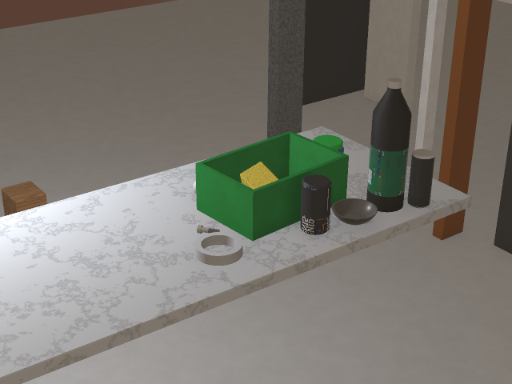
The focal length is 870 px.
**Question:** Looking at this photo, is the bowl at x=354, y=210 or pixel x=368, y=290 farther from where the picture was taken?
**Answer:** pixel x=368, y=290

**Question:** Estimate the distance from the camera to pixel x=42, y=314. I need it in m.
**Answer:** 1.66 metres

**Question:** At what distance from the camera does pixel x=74, y=68 appear? I need it in m.
**Answer:** 5.34 metres

